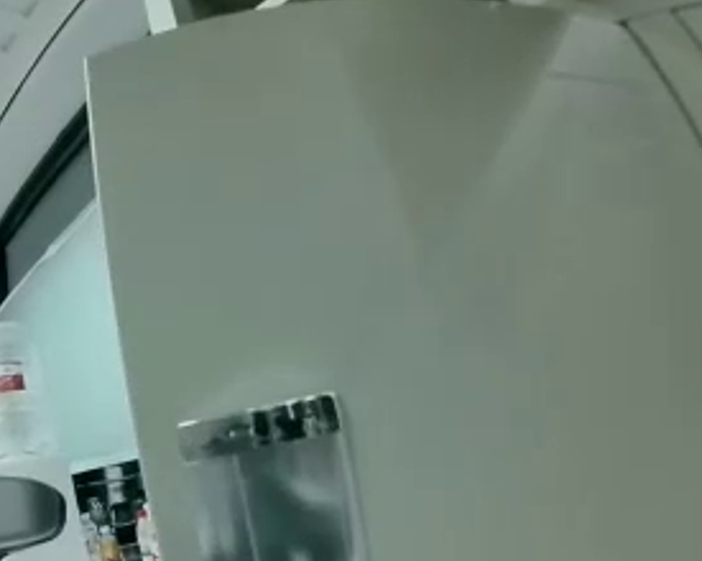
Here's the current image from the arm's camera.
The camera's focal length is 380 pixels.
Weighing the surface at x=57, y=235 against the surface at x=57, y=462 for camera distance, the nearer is the surface at x=57, y=462.
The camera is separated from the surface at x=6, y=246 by 7.3 feet.
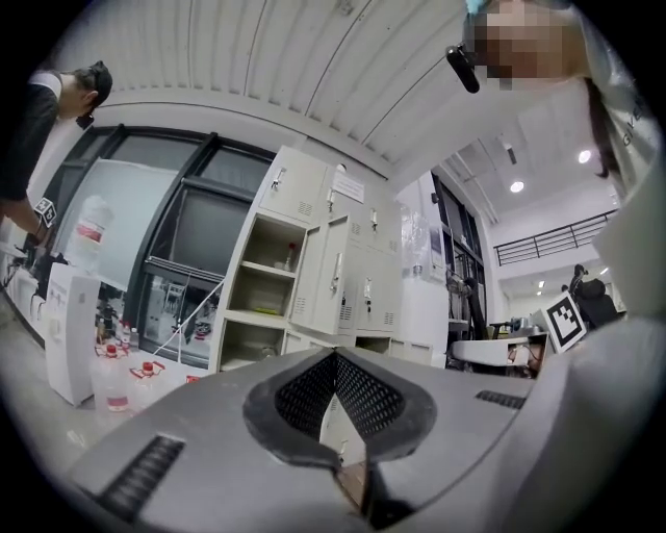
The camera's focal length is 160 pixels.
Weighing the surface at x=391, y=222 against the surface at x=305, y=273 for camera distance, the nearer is the surface at x=305, y=273.
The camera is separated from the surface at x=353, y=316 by 2.4 feet.
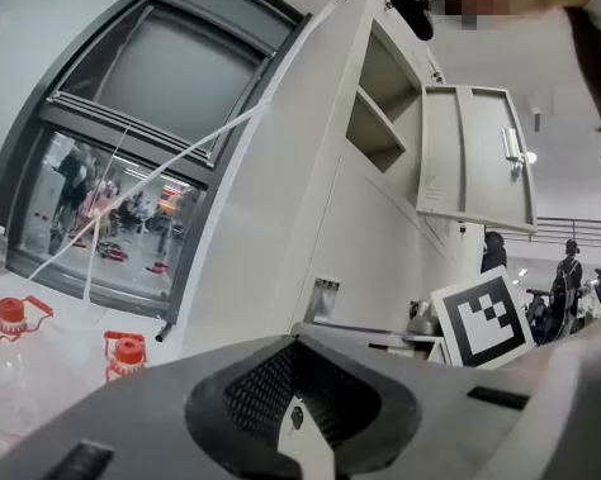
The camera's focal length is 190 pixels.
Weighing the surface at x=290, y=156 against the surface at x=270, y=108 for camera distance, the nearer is the surface at x=290, y=156.
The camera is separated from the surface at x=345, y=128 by 0.7 feet.
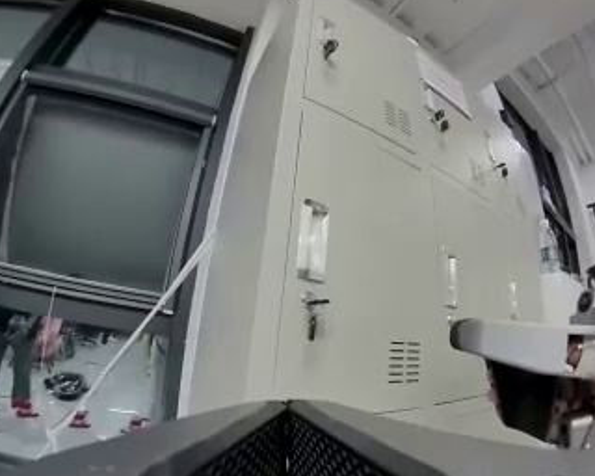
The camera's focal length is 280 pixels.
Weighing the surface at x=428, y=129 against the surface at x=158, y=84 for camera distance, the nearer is the surface at x=428, y=129.
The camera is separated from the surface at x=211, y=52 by 4.7 feet.
